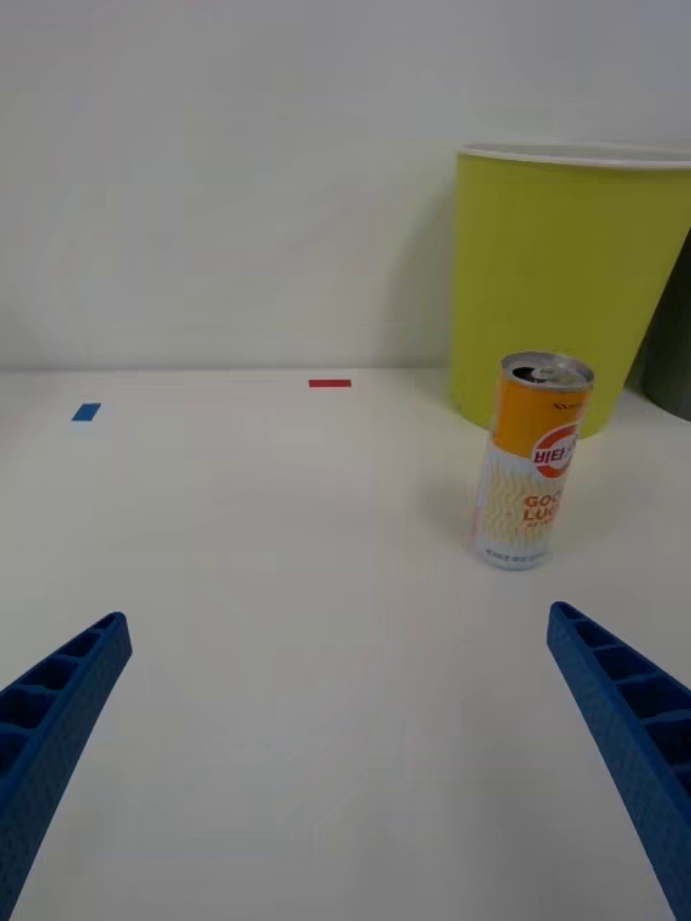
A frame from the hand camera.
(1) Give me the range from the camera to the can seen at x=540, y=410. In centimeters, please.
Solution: 30.7 centimeters
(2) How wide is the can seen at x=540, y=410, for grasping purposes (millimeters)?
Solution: 47 millimeters
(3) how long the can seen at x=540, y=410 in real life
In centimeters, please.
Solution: 13.8 centimeters
